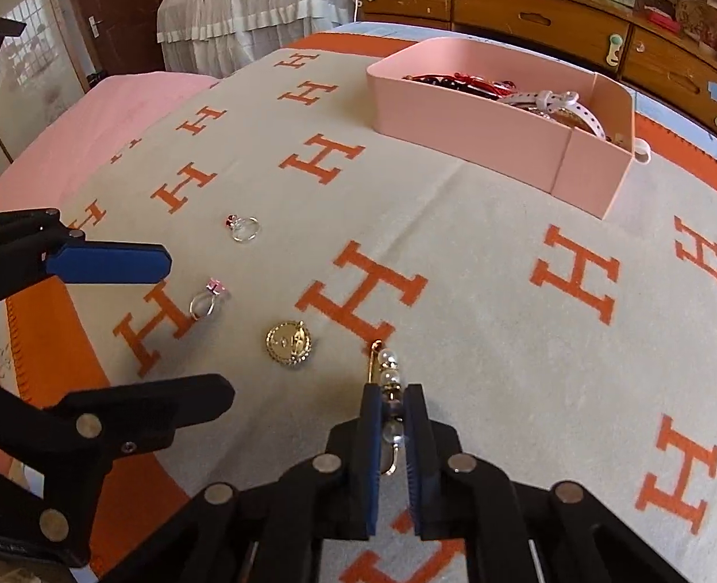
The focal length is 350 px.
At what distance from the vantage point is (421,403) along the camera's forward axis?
10.5 centimetres

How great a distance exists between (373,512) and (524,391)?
8.4 centimetres

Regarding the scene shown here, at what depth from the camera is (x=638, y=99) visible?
27.2 centimetres

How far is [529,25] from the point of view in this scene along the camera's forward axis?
2.112 feet

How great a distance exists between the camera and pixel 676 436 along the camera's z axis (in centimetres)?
9.7

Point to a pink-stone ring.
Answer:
[207, 299]

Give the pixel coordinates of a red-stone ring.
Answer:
(243, 228)

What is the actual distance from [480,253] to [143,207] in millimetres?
239

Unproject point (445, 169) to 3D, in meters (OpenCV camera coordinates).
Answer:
(0.053, -0.076, 0.204)

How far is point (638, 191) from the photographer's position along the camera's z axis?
0.181 m

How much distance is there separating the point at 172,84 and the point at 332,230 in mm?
992

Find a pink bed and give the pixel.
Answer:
(103,130)

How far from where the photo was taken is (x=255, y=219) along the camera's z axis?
197 mm

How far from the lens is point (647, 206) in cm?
17.2

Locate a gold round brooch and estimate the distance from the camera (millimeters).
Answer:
(288, 342), 147 millimeters

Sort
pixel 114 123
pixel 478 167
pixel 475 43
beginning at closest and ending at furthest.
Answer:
pixel 478 167, pixel 475 43, pixel 114 123

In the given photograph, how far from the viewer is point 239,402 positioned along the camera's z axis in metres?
0.138

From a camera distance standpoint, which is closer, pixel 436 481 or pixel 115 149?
pixel 436 481

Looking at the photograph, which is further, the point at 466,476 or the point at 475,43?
the point at 475,43

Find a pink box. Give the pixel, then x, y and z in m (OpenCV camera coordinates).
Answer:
[477, 127], at (0.068, -0.098, 0.183)

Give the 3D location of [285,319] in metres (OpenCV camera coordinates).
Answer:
(-0.033, 0.012, 0.157)

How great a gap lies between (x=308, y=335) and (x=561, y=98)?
0.181 metres

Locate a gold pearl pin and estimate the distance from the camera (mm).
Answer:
(388,365), 137 mm
